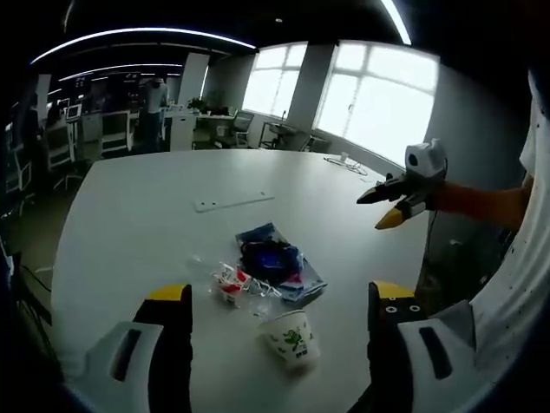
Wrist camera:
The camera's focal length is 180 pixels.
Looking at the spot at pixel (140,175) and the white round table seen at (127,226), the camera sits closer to the white round table seen at (127,226).
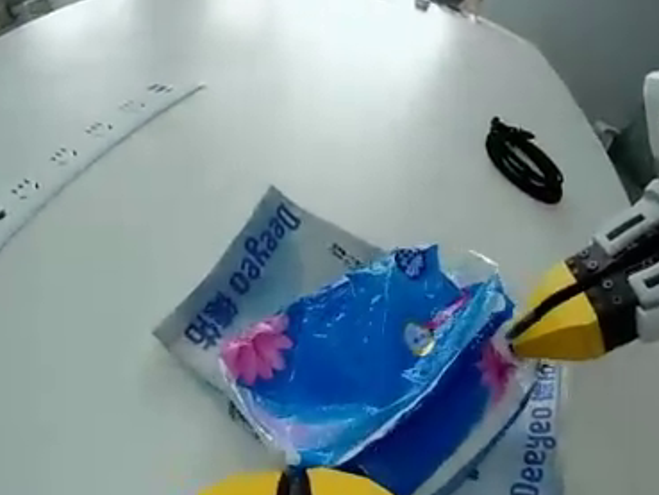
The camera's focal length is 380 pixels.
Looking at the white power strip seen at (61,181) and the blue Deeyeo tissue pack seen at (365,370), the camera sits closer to the blue Deeyeo tissue pack.
